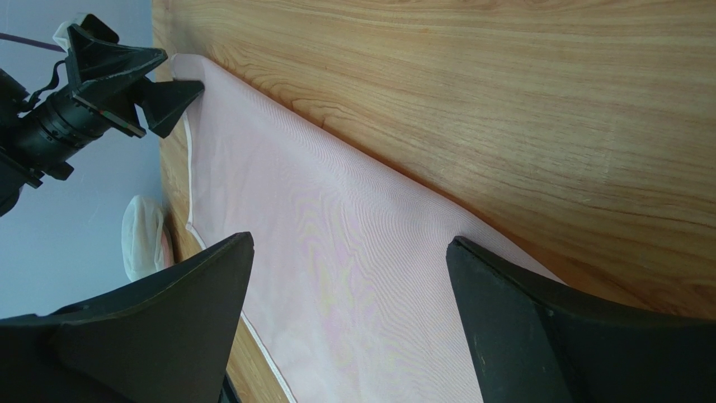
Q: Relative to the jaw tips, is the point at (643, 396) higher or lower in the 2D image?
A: lower
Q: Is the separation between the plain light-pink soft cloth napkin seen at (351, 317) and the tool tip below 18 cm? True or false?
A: true
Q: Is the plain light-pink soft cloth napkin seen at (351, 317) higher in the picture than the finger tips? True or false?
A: false
